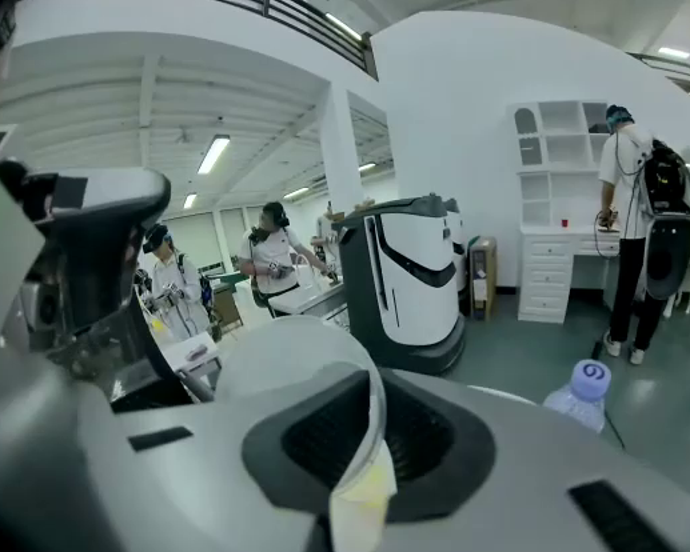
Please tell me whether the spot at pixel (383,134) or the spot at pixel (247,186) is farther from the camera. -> the spot at pixel (247,186)
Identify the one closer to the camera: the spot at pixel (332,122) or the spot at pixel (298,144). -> the spot at pixel (332,122)
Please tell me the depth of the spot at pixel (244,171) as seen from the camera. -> 3.55m
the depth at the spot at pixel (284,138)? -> 2.54m
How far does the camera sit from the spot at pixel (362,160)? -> 3.96m
